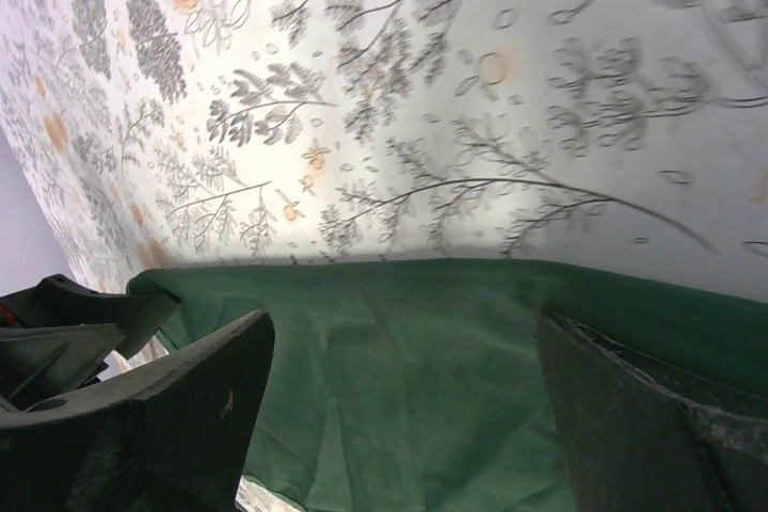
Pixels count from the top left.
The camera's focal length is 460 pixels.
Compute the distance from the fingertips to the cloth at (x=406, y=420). about 4.1 inches
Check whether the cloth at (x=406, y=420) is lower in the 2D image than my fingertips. yes
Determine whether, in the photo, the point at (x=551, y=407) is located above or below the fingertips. below
